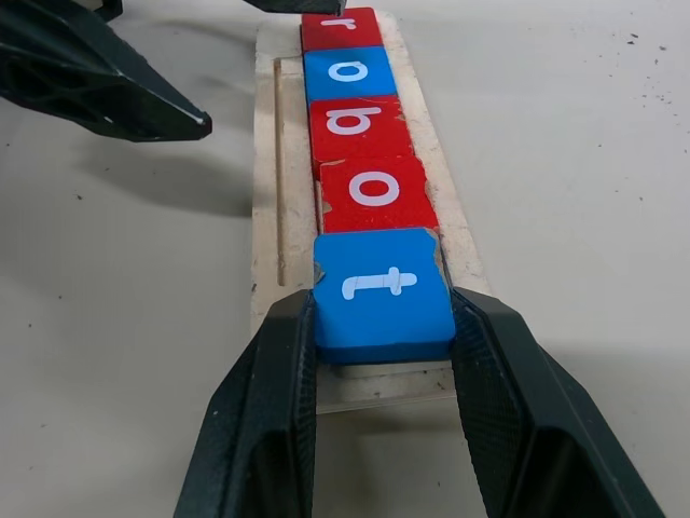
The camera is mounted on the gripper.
Query: At what distance from the camera does the point at [613, 280] appear?
Result: I'd estimate 111 mm.
Query: At what distance from the camera does the wooden tray at pixel [268, 162] appear?
Result: I'd estimate 132 mm.
Query: At what distance from the camera does the point at [317, 169] appear?
Result: I'd estimate 125 mm.
Query: At what distance from the camera does the point at [140, 120] appear?
Result: I'd estimate 92 mm.
Query: At what distance from the camera does the point at [360, 397] appear?
Result: I'd estimate 89 mm.
Query: At what distance from the camera does the point at [21, 307] appear?
Result: I'd estimate 110 mm.
